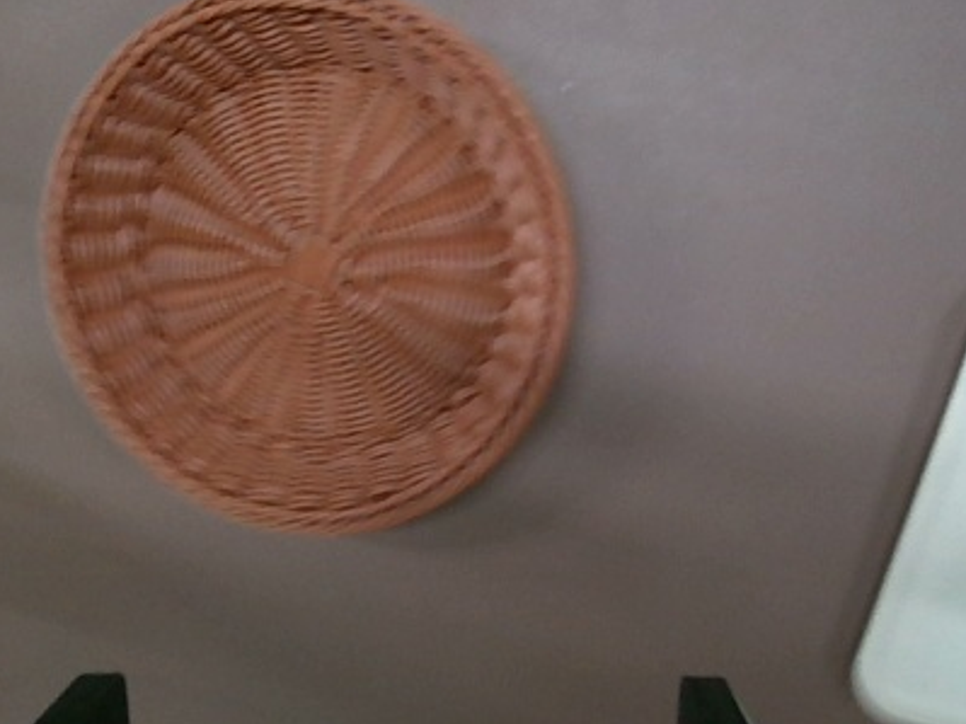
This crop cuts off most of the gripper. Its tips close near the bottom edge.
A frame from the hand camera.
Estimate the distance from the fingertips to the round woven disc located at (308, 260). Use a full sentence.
From the fingertips, the distance to the round woven disc located at (308, 260) comes to 40.3 cm.
